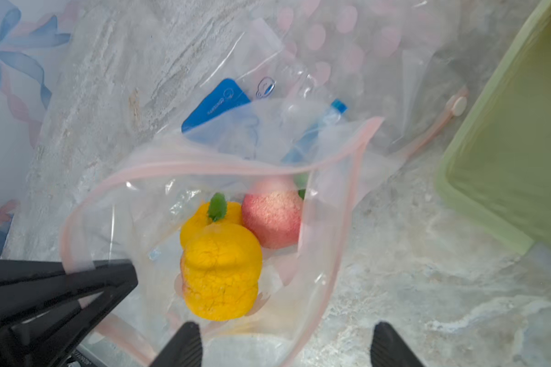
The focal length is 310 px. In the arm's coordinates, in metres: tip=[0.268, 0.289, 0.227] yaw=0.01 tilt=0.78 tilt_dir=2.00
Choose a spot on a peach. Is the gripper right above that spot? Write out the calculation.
Peach: pixel (272, 216)
Where the gripper would land: (376, 275)
Gap right in the image ≈ -0.073 m
Gap up in the image ≈ 0.047 m
Image right, in the arm's axes = (cos(yaw), sin(yaw)) = (cos(0.01), sin(0.01)) = (1.000, 0.010)
Image up, in the arm's axes = (-sin(yaw), cos(yaw)) = (-0.010, 1.000)
Move = gap right · image right + gap up · image up = -0.073 · (1.000, 0.010) + 0.047 · (-0.010, 1.000) = (-0.073, 0.046) m
New position = tip + move = (0.268, 0.289) + (-0.073, 0.046) = (0.195, 0.335) m
Length of the move = √((-0.073)² + 0.046²) = 0.086 m
Lined up (within 0.02 m)? 0.086 ≥ 0.02, so no
